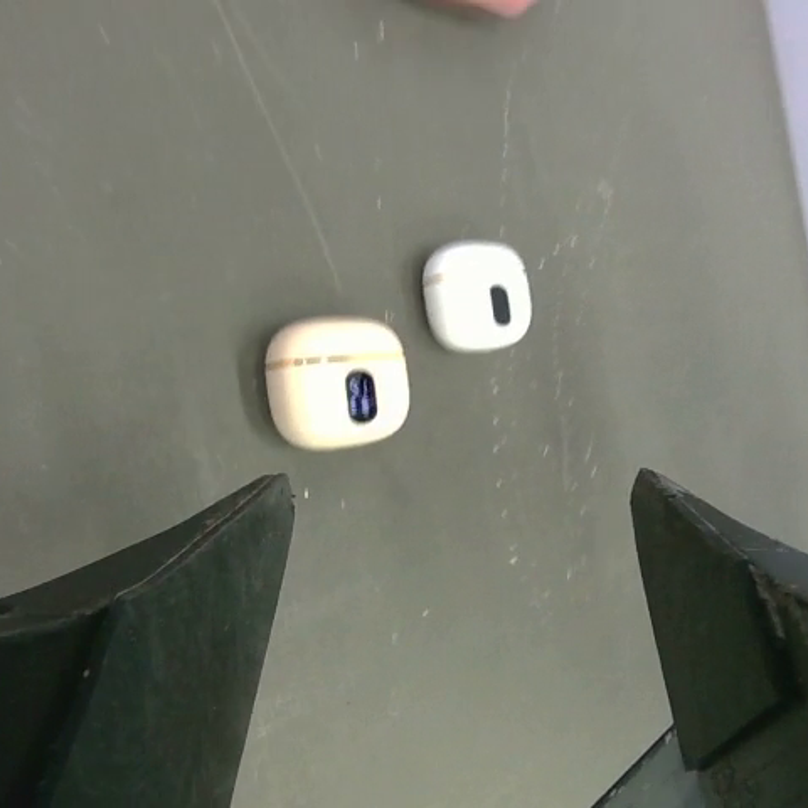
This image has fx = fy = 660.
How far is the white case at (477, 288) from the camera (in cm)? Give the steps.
Physical size: about 4.7 cm
Endpoints: (477, 241), (477, 352)
Apparent size = 352 - 241 = 111 px
Distance from the camera = focal length * physical size / apparent size = 660 * 4.7 / 111 = 27.9 cm
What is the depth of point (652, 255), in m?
0.414
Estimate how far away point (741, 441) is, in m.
0.472
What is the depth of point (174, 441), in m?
0.207
